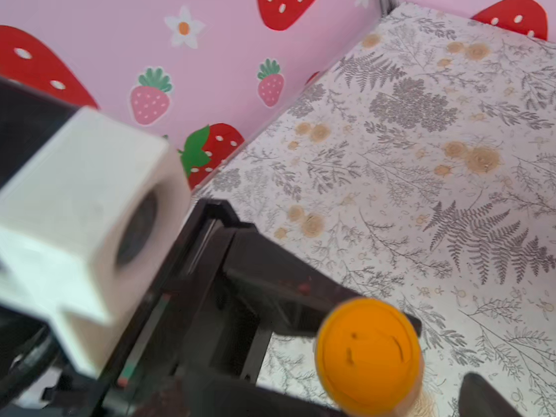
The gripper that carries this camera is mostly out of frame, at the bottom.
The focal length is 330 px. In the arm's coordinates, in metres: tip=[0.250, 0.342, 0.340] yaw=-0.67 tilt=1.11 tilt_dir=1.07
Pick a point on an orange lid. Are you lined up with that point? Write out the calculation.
Orange lid: pixel (369, 361)
Going straight down, the gripper lands at: (326, 398)
Error right in the image: about 0.014 m
Error up in the image: about 0.008 m
Image right, in the arm's axes = (cos(yaw), sin(yaw)) = (cos(-0.67), sin(-0.67)) = (0.784, -0.621)
Image up, in the arm's axes = (-sin(yaw), cos(yaw)) = (0.621, 0.784)
Move = error right * image right + error up * image up = 0.014 * (0.784, -0.621) + 0.008 * (0.621, 0.784) = (0.016, -0.002) m
New position = tip + move = (0.250, 0.342) + (0.016, -0.002) = (0.266, 0.340) m
Distance to move = sqrt(0.016^2 + (-0.002)^2) = 0.016 m
Lined up (within 0.02 m)? 0.016 < 0.02, so yes
